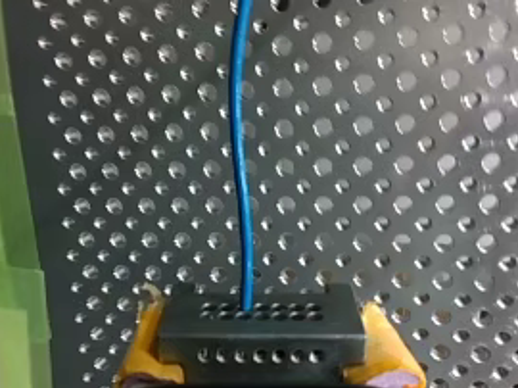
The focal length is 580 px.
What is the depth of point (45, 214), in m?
0.342
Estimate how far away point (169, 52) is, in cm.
30.0
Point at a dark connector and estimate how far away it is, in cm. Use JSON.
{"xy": [261, 323], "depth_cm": 11.7}
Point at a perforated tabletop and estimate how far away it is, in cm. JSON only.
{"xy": [465, 193], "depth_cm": 28.4}
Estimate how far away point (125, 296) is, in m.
0.344
